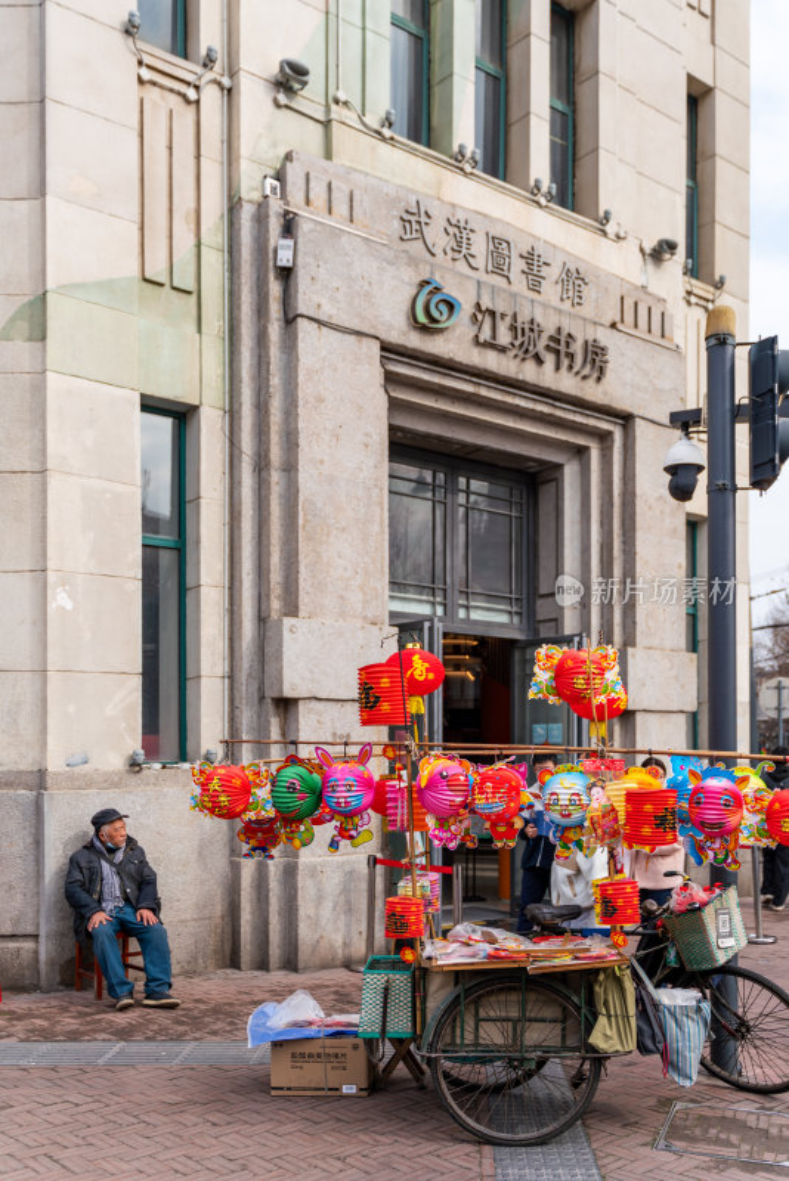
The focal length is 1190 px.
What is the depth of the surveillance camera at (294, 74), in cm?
1035.2
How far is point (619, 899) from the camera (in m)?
5.949
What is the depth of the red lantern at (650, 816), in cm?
587.1
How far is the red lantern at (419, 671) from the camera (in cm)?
623.8
